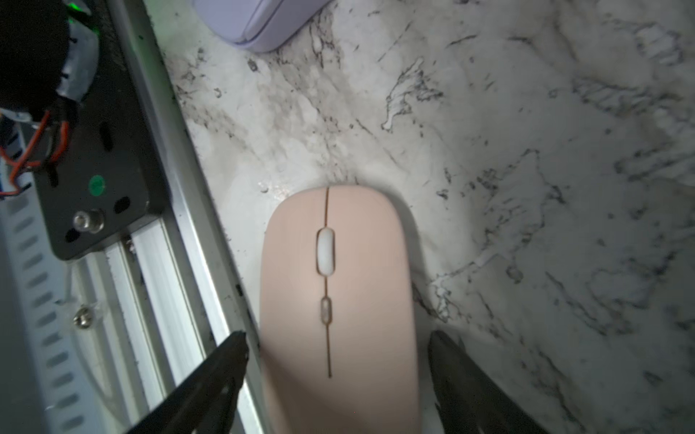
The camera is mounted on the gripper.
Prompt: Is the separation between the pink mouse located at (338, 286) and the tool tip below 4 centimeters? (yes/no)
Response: Yes

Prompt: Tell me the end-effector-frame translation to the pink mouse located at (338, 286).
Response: Left: 0.2 centimeters, then up: 2.6 centimeters, then forward: 0.6 centimeters

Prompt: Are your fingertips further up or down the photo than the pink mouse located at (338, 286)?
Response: Down

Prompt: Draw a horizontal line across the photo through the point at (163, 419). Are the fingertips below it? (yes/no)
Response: No

